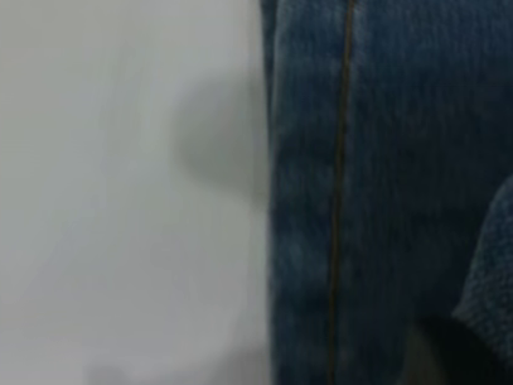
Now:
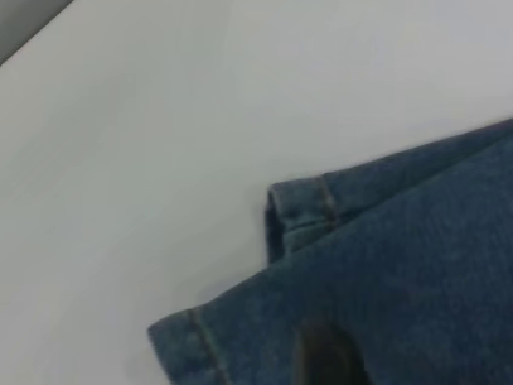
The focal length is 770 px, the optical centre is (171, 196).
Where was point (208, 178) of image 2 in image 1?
out of view
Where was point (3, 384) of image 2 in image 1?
out of view
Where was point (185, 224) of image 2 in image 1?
out of view
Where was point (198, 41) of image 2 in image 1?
out of view
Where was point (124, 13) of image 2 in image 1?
out of view
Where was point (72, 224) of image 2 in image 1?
out of view
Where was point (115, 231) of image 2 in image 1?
out of view
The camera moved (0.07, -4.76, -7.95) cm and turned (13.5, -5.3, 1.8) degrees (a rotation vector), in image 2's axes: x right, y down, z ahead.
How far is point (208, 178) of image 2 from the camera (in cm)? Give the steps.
Match in image 1: out of view, so can't triangulate
Depth by eye ~ 28.4 cm
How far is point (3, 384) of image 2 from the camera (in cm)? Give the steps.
Match in image 1: out of view, so can't triangulate
Depth by eye ~ 28.6 cm
